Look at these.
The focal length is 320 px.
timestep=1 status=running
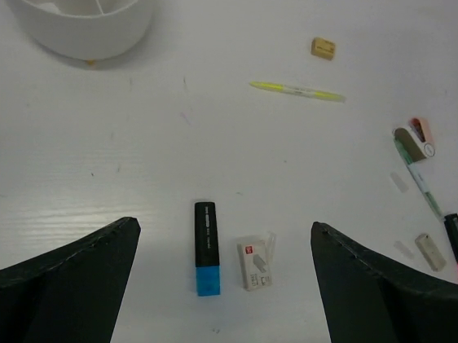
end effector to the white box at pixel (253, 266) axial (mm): 86
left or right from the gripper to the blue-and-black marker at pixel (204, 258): left
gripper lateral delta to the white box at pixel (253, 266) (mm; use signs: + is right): +26
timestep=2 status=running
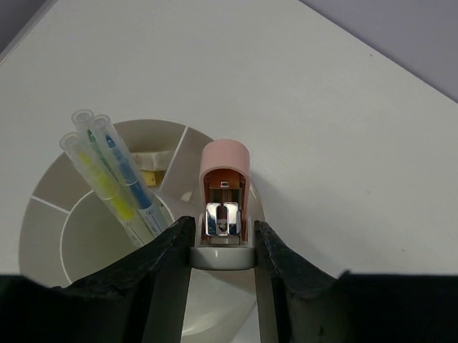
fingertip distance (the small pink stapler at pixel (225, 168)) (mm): 32
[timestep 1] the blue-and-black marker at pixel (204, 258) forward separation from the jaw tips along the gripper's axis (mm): 85
